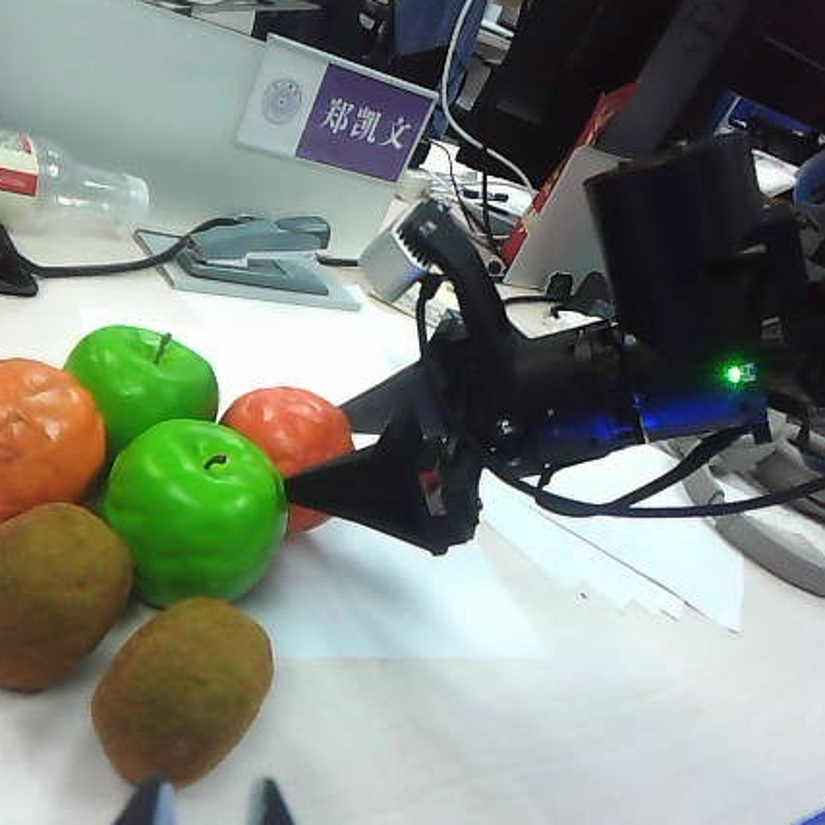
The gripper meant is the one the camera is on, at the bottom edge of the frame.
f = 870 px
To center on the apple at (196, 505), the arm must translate left.
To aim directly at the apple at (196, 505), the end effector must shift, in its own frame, down.
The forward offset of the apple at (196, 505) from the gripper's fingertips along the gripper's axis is 0.223 m.
